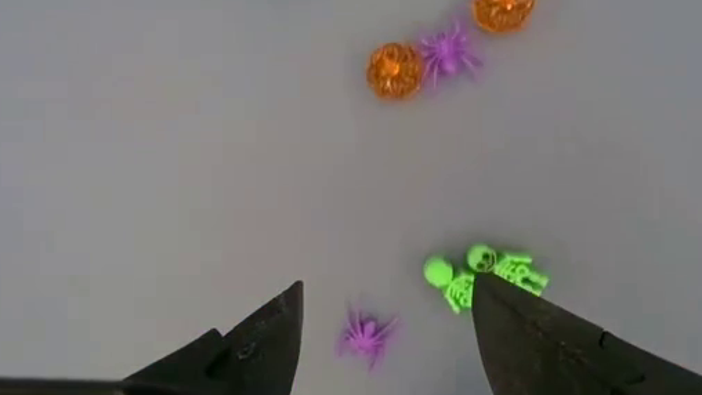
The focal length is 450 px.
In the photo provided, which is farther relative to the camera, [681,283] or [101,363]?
[101,363]

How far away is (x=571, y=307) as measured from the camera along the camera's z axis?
7.91 inches

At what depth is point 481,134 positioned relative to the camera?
0.644ft

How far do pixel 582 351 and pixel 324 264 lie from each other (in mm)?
149

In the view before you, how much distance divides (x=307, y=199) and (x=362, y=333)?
0.068m

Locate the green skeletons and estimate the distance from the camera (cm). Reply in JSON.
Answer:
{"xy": [481, 256], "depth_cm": 19.3}

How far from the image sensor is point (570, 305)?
20.1 centimetres

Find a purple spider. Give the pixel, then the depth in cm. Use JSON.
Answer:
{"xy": [366, 334], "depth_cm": 20.9}

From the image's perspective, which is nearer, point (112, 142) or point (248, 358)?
point (248, 358)

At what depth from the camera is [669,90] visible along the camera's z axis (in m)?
0.188

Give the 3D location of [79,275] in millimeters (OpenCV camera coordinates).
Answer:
(-138, 40, 220)

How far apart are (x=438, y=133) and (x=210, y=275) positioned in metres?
0.126

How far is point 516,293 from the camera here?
0.092m

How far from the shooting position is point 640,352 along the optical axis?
6.8 centimetres

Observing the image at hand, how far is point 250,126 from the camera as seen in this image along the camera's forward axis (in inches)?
8.04

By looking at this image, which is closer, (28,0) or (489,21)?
(489,21)

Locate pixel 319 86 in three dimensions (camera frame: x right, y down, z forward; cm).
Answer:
(-1.4, -4.9, 20.0)

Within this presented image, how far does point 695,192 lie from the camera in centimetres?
19.2

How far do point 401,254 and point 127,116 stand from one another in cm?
14.4
